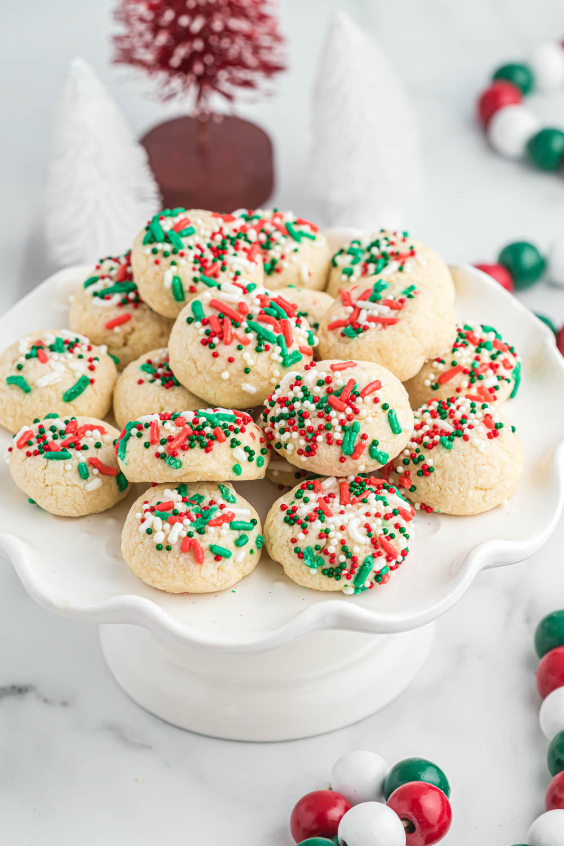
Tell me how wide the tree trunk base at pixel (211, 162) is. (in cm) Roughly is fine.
6 cm
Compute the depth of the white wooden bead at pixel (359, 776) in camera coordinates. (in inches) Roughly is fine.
18 in
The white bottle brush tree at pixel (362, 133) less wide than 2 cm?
no
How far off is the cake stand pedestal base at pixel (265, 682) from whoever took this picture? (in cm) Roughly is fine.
47 cm
